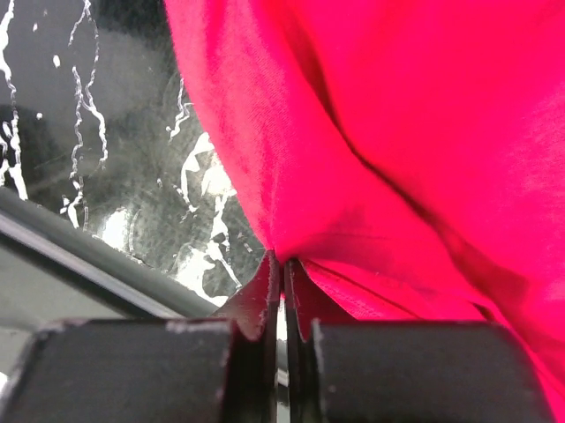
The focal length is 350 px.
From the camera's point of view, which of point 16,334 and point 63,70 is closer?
point 63,70

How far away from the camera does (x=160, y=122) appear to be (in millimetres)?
151

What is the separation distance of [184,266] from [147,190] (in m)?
0.04

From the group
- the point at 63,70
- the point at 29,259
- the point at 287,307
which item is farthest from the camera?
the point at 29,259

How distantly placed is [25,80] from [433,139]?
0.18 meters

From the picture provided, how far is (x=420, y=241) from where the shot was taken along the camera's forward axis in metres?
0.12

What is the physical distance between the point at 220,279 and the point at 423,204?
104 millimetres

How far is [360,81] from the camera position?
0.375ft

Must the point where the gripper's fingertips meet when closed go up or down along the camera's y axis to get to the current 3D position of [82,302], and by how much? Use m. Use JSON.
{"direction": "down", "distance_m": 0.034}

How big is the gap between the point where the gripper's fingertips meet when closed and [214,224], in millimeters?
38

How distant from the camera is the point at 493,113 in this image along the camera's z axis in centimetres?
10.9

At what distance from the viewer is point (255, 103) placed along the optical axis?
0.12m

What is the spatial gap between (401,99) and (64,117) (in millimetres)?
152

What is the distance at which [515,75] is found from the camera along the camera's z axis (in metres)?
0.10

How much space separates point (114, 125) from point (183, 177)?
4.0cm

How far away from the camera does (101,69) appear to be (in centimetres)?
14.8

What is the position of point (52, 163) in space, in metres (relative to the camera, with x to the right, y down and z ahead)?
(-0.120, -0.027, 0.175)

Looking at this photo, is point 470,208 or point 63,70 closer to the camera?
point 470,208

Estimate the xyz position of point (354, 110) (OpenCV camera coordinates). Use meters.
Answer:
(0.023, -0.036, 0.119)

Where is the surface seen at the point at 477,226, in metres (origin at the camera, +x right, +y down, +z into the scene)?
(0.065, 0.004, 0.117)

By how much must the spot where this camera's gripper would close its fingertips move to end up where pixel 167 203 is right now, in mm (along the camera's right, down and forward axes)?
(-55, -25, 17)

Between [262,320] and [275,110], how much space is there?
74 mm

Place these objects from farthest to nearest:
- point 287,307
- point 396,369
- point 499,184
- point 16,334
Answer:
point 16,334 → point 499,184 → point 287,307 → point 396,369

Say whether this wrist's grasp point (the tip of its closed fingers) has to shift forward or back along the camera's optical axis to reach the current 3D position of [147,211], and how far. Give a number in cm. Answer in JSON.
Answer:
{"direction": "forward", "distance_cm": 2.2}

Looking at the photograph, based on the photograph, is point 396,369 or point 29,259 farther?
point 29,259

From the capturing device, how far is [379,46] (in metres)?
0.11

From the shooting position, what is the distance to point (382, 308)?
0.468 feet
